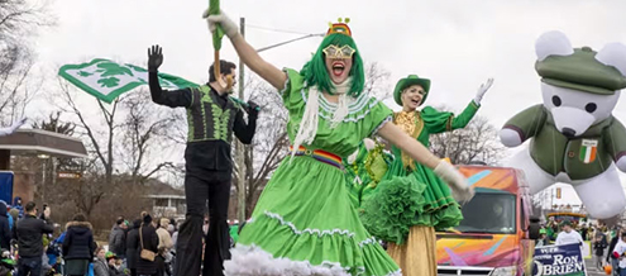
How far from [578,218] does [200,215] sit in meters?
43.5

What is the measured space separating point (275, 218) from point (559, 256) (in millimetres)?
14521

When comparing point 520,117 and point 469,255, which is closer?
point 469,255

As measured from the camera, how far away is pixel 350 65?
651 centimetres

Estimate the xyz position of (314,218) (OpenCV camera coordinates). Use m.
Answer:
(0.01, 0.43, 6.08)

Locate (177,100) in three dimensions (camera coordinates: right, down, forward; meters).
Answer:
(-0.90, -0.25, 7.60)

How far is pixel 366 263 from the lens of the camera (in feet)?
20.1

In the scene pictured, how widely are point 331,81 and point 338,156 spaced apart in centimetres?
42

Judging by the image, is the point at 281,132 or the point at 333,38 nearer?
the point at 333,38

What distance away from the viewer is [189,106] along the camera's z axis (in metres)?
7.76

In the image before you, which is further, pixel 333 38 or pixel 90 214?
pixel 90 214

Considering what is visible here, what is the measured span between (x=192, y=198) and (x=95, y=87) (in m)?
0.99

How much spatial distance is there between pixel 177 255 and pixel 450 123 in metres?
3.07

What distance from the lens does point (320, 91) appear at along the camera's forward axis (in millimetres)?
6420

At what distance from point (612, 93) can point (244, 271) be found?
13.3 m

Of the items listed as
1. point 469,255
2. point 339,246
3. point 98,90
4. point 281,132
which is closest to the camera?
point 339,246

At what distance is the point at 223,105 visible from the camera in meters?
7.86

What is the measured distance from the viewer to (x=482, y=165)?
57.0ft

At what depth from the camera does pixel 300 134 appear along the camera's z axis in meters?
6.29

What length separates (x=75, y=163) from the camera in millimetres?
71135

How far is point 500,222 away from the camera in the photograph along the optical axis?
1630 centimetres

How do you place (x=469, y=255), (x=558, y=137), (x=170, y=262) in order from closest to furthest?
1. (x=469, y=255)
2. (x=558, y=137)
3. (x=170, y=262)

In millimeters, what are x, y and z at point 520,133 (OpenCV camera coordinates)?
(3485, -74, 19303)
